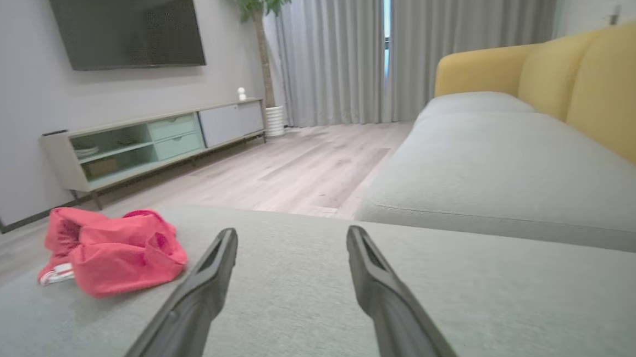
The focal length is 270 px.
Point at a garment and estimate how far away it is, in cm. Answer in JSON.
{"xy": [112, 252], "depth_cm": 30.4}
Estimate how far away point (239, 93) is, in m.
2.94
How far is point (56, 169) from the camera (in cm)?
174.1
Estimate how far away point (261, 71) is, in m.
3.38
